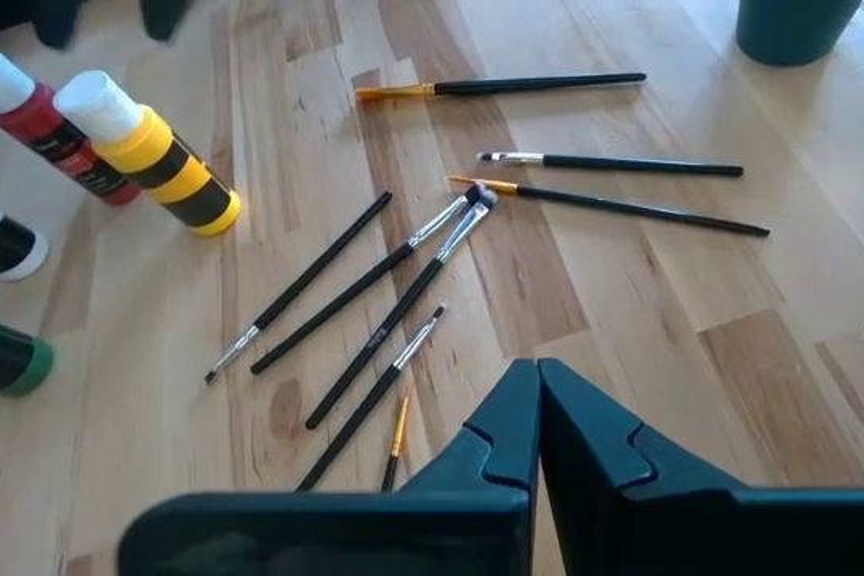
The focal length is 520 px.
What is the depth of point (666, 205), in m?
0.269
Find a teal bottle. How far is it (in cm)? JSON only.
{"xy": [789, 29], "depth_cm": 27.7}
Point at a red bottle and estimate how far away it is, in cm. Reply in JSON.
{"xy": [13, 96], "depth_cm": 26.9}
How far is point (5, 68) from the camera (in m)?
0.264
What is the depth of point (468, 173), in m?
0.301
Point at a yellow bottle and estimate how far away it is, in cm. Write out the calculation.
Pixel: (135, 141)
Edges: (128, 179), (169, 128)
Size in the image = sqrt((169 - 128)^2 + (179 - 128)^2) = 65 px
Real size ≈ 3.3 cm
Depth = focal length * real size / size in the image = 520 * 3.3 / 65 = 26.4 cm
